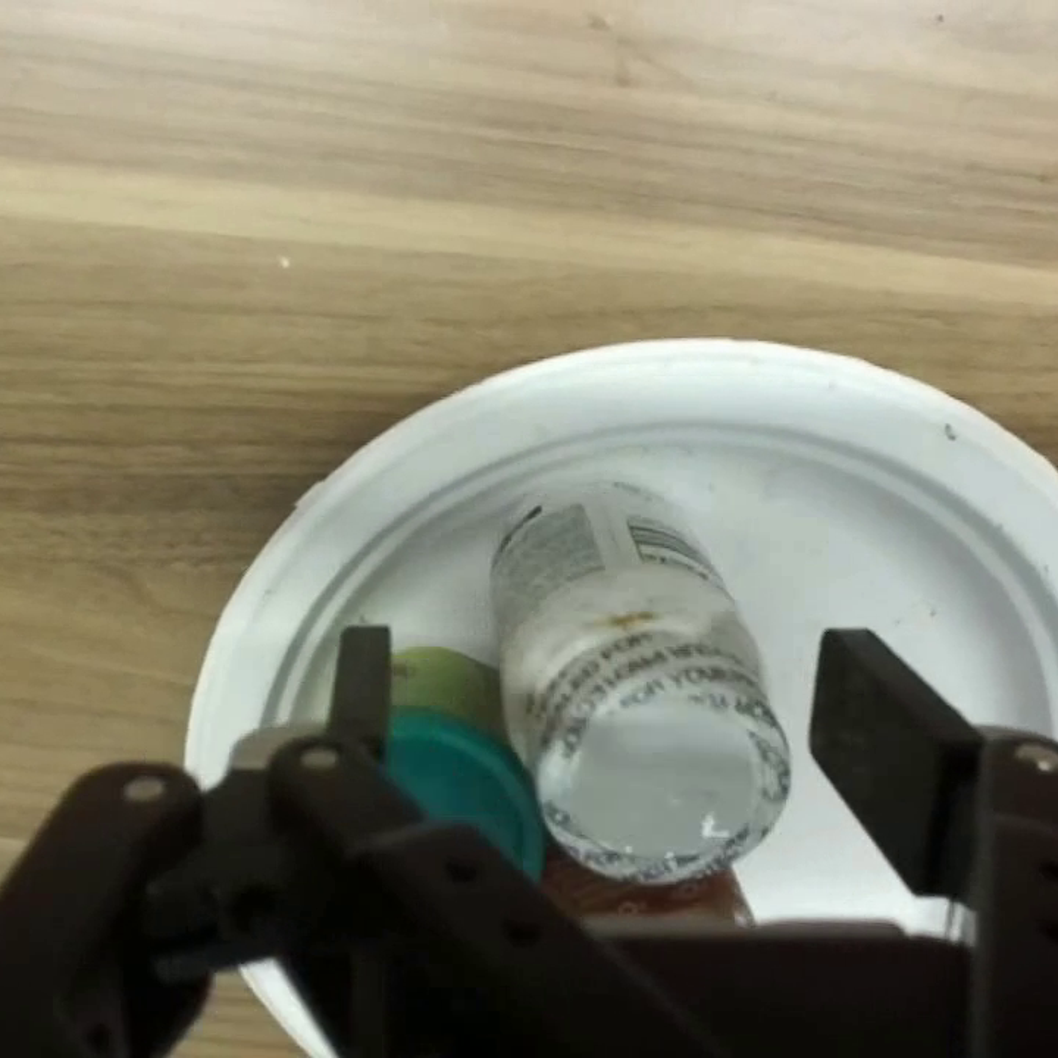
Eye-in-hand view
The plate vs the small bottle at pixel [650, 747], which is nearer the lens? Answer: The small bottle is closest.
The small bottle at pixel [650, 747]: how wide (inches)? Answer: About 1.7 in, judging by the image.
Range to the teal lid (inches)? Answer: About 7.8 in.
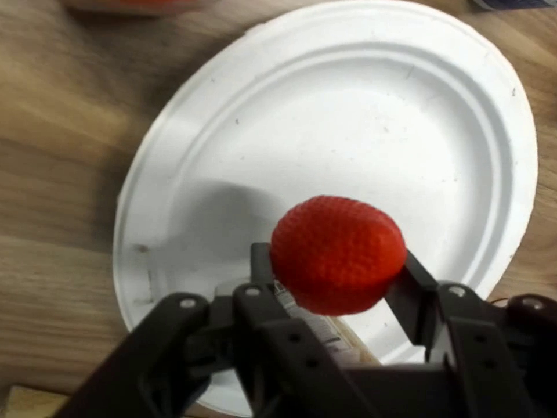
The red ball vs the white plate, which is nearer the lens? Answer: The red ball is closest.
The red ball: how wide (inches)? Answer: About 1.7 in, judging by the image.
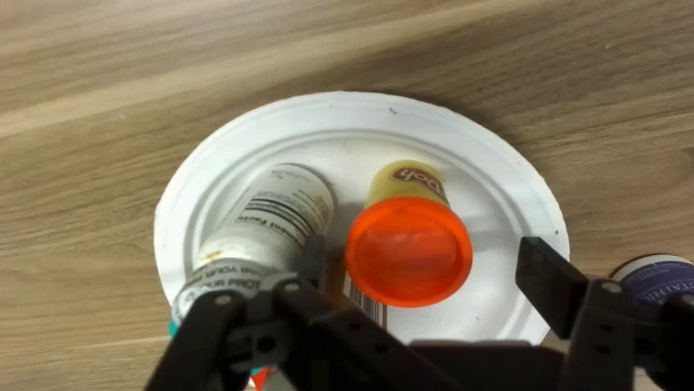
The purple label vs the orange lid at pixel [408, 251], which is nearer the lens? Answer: The orange lid is closest.
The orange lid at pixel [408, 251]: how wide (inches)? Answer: About 2.0 in, judging by the image.
